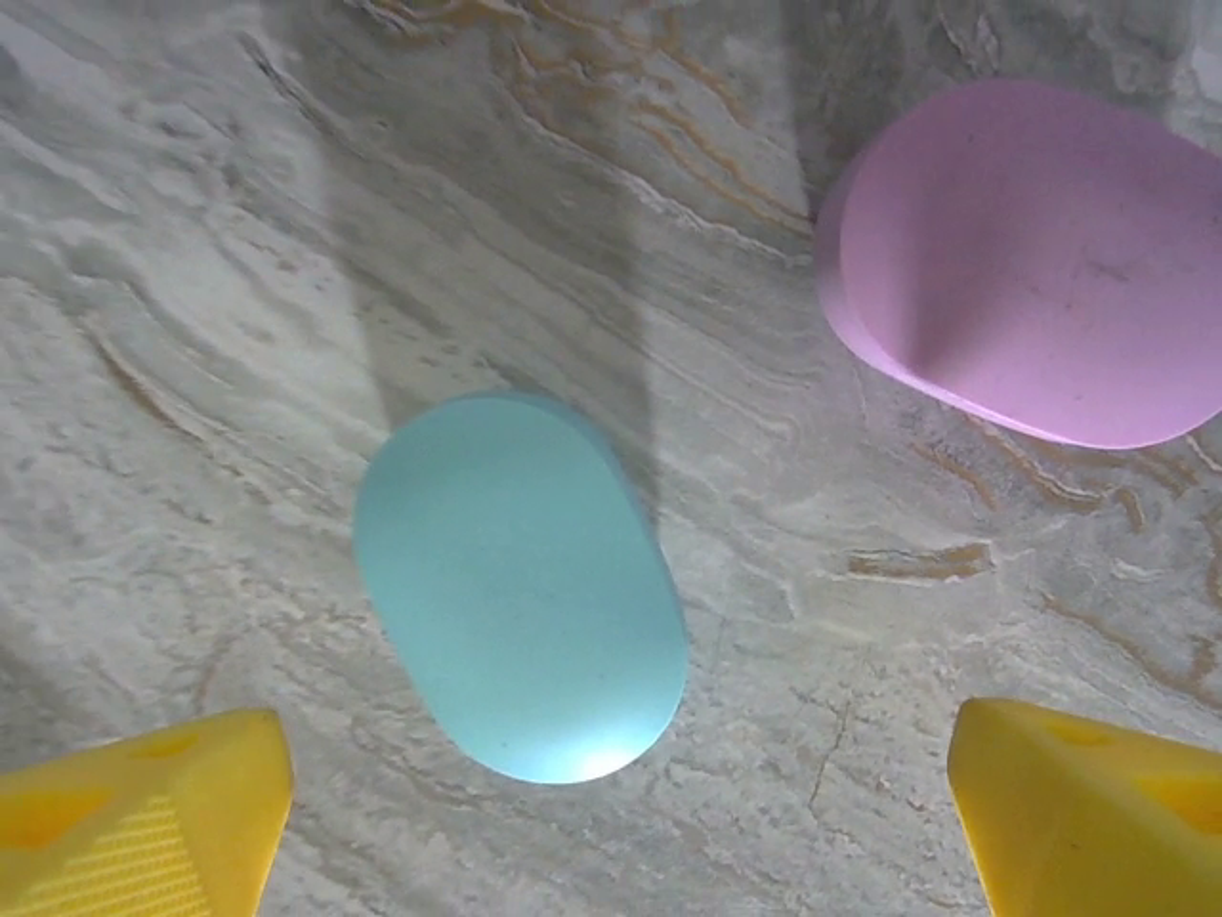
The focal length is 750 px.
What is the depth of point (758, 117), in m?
0.116
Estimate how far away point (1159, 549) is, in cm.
12.6
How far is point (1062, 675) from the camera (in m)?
0.130
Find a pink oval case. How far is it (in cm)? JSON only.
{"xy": [1020, 243], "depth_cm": 9.3}
